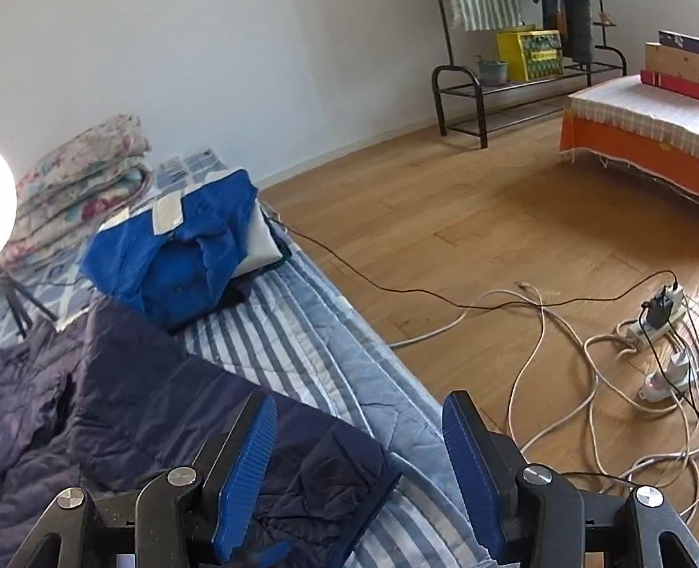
navy puffer jacket position in the image: (33, 448)
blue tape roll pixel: Not visible
depth reading for the blue garment @ (174, 262) (inches): 21.4
